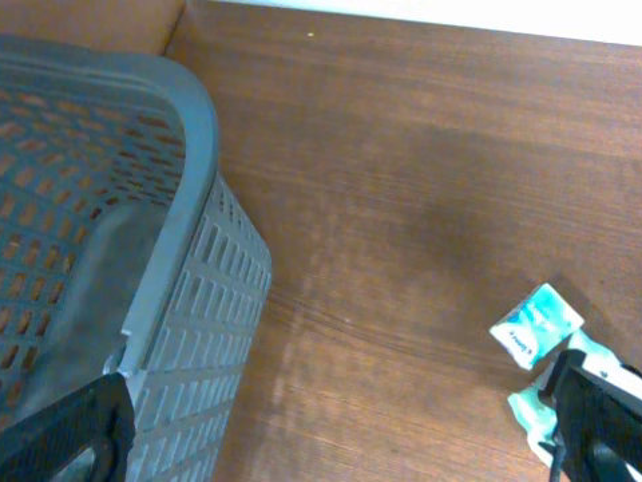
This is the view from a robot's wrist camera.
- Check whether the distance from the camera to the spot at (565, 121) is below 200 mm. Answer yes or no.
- No
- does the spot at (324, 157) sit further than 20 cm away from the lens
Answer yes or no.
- Yes
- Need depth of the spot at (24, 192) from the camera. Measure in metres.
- 0.440 m
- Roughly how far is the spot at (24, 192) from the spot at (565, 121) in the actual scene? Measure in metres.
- 0.585 m
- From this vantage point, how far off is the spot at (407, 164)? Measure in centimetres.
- 51.6 cm
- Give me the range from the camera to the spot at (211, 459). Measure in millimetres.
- 443 mm
